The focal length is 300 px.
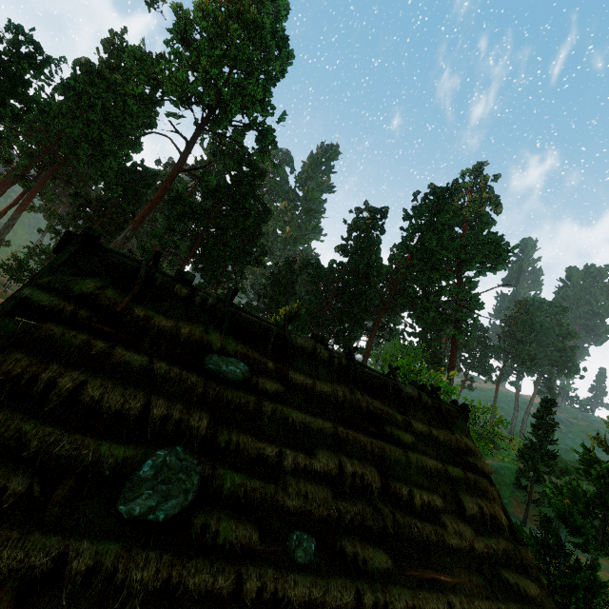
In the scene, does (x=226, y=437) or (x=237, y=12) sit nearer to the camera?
(x=226, y=437)

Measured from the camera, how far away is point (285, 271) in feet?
162

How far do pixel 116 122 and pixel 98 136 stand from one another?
128 inches

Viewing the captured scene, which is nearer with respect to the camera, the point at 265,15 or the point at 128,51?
the point at 128,51

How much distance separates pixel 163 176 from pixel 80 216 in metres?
13.8

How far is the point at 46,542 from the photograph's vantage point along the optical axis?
10.6 feet

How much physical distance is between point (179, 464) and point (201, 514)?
72 cm

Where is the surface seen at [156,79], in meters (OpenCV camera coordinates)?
(-17.19, -26.14, 35.38)

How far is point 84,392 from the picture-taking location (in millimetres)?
4422

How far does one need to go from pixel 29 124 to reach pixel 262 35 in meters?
29.5

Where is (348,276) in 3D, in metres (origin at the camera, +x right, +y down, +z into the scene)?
(7.29, -4.63, 50.19)

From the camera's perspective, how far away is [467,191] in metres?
62.6

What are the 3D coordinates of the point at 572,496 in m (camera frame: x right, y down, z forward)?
(21.18, 15.16, 24.08)

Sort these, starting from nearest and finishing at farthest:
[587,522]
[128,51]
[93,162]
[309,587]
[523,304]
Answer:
[309,587], [587,522], [128,51], [93,162], [523,304]

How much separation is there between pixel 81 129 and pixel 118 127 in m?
4.29

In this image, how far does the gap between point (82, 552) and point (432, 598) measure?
5.49 metres

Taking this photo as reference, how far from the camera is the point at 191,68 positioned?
4025cm

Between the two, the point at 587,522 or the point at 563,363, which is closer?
the point at 587,522

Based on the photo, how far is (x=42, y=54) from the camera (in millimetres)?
31375

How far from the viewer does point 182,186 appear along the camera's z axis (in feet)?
135

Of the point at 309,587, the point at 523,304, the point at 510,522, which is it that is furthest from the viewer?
the point at 523,304

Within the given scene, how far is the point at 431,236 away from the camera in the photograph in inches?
1732

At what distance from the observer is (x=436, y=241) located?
1877 inches
